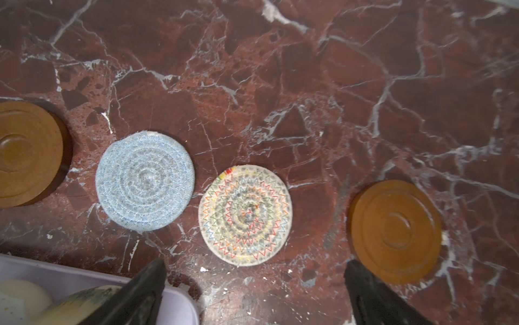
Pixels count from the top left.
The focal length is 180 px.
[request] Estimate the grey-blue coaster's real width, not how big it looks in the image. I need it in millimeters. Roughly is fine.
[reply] 107 mm
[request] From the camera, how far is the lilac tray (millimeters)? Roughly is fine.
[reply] 193 mm
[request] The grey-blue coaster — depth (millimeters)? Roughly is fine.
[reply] 207 mm
